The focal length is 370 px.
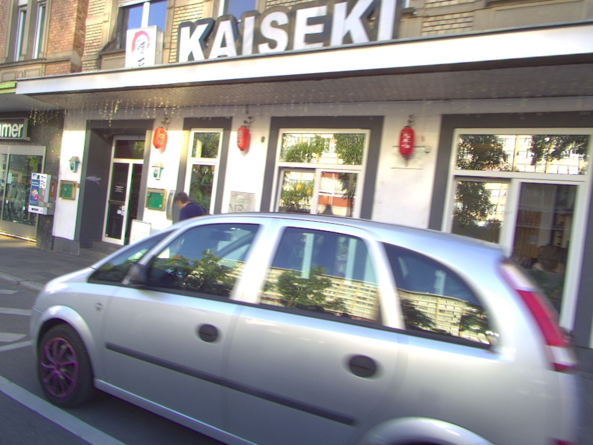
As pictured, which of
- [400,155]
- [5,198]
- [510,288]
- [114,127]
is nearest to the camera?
[510,288]

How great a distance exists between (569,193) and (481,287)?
291 inches

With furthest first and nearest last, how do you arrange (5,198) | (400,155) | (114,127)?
(5,198), (114,127), (400,155)

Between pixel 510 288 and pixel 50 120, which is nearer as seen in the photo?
pixel 510 288

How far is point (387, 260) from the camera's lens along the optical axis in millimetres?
1896

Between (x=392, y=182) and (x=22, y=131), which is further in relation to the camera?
(x=22, y=131)

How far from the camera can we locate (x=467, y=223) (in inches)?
413

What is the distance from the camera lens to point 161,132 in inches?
311

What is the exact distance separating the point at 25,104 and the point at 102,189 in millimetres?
2785

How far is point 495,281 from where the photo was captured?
5.76 ft

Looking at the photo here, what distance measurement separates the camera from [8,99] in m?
9.06

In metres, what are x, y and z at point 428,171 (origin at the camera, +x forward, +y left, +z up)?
(5.92, -2.09, 0.77)

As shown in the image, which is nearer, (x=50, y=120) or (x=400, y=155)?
(x=400, y=155)

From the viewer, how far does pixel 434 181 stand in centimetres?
582

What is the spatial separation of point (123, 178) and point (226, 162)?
4.77 m

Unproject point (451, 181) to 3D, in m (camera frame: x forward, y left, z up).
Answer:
(5.78, -2.39, 0.61)

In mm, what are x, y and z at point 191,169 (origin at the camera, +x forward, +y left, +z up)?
(7865, 2283, 1107)

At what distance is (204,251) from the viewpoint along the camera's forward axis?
3901 mm

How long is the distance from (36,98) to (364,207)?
8.26 metres

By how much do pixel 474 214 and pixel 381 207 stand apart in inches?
213

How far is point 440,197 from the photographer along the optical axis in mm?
5753

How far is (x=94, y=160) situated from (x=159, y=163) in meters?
2.67

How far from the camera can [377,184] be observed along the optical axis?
616 cm
